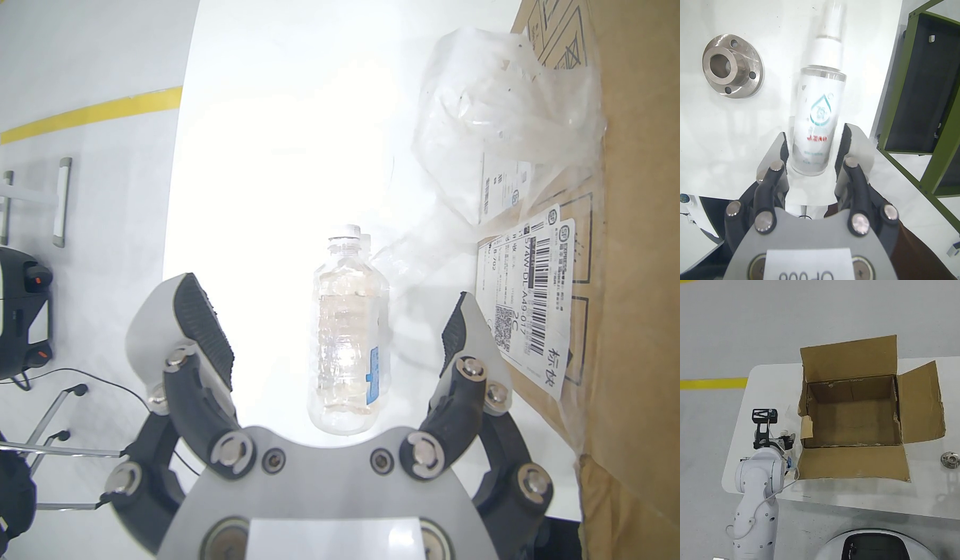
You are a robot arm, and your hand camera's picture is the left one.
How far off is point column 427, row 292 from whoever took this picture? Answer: Depth: 9.5 inches.
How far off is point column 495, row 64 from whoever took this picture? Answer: Depth: 8.6 inches.
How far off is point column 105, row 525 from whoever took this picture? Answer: Depth: 47.8 inches.
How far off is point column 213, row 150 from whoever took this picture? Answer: Depth: 12.0 inches.
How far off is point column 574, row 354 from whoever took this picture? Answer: Depth: 3.6 inches.
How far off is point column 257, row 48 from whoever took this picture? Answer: Depth: 11.2 inches.
